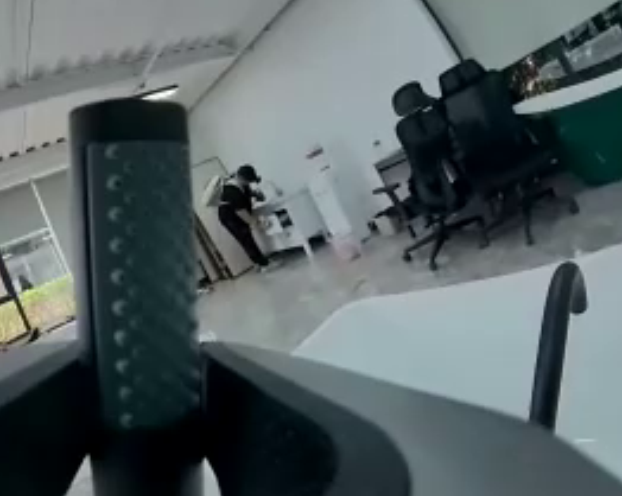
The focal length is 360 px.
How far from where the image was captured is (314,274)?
376.3 centimetres

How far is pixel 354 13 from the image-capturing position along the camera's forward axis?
3.207 meters

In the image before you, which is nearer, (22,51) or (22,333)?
(22,51)

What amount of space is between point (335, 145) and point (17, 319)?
14.155 feet

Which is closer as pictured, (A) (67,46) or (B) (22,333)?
(A) (67,46)

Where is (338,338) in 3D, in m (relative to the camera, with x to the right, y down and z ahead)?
(0.090, 0.278, 1.189)

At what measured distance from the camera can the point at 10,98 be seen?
2149mm

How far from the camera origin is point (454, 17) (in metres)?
2.964

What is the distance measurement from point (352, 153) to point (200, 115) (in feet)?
7.420

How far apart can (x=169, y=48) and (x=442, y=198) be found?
9.887 ft

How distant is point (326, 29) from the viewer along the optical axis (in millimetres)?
3431

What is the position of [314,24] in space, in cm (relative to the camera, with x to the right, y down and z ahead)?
(19.1, -229.5, 345.9)

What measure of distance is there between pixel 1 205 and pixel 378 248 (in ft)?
14.164

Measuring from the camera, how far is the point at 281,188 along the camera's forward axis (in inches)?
186.59

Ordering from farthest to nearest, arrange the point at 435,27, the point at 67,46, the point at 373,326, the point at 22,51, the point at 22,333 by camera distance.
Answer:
the point at 22,333, the point at 435,27, the point at 67,46, the point at 22,51, the point at 373,326

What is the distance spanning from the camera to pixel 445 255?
2773 millimetres

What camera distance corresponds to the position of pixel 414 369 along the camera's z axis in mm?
1161

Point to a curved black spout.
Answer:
[549, 333]
